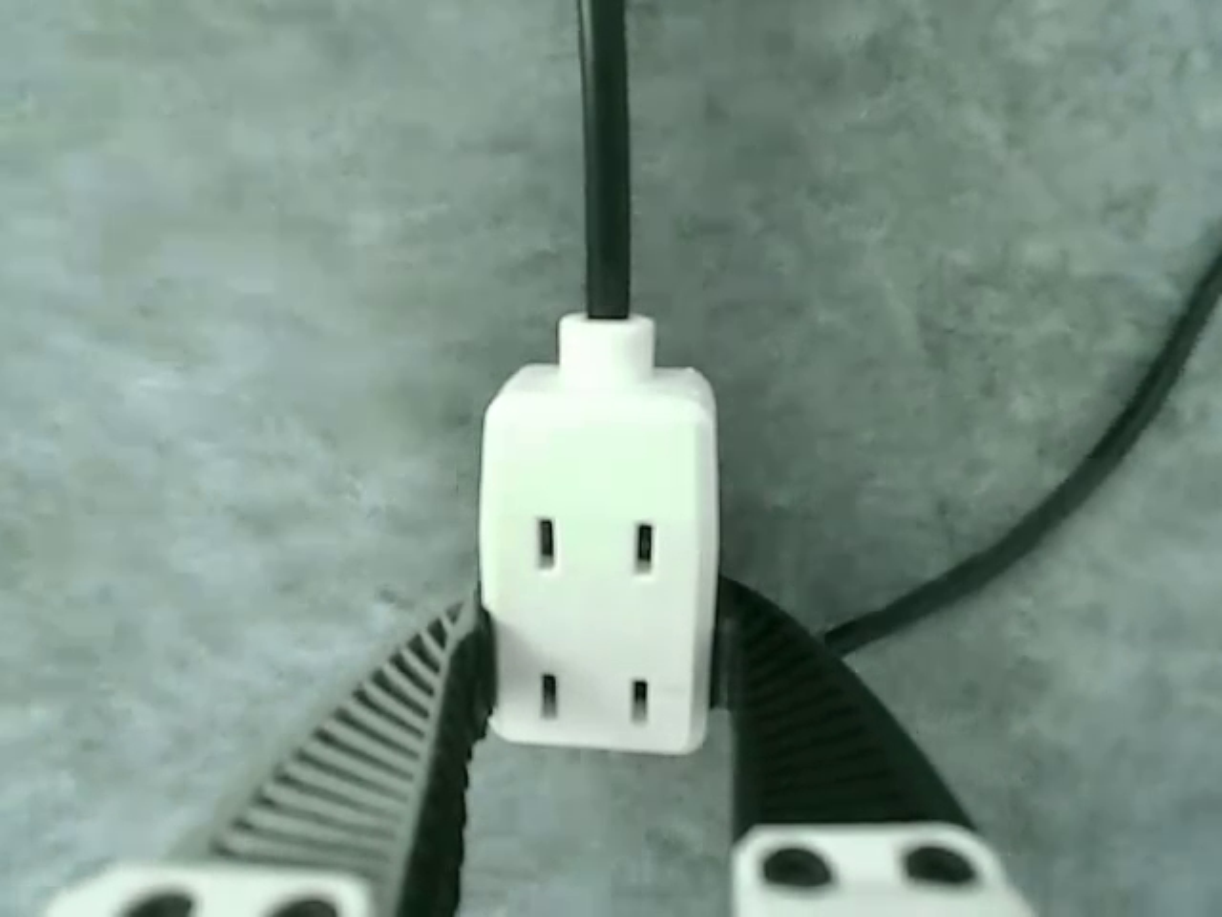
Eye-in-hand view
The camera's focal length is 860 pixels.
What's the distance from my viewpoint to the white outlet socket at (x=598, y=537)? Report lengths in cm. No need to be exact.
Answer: 11 cm
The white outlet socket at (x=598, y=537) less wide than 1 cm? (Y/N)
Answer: N
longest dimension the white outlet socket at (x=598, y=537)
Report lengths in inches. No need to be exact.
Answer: 2 in
